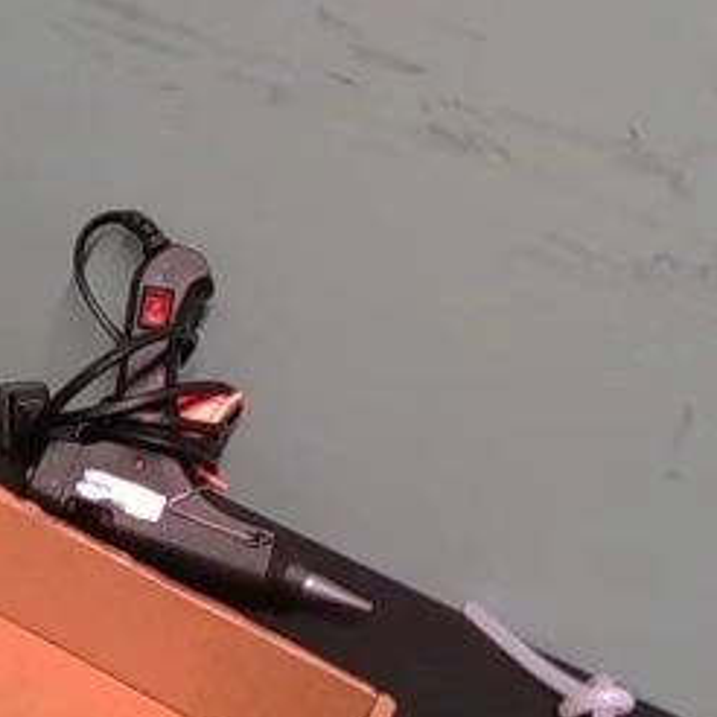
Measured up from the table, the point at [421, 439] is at 5.9 cm.
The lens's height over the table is 24.0 cm.
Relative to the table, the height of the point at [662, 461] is 9.1 cm.
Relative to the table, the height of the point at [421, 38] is 18.7 cm.
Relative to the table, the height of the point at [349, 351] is 7.8 cm.
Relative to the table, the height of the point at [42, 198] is 8.1 cm.
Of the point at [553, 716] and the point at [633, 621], the point at [553, 716] is lower.
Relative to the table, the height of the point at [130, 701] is 0.0 cm.
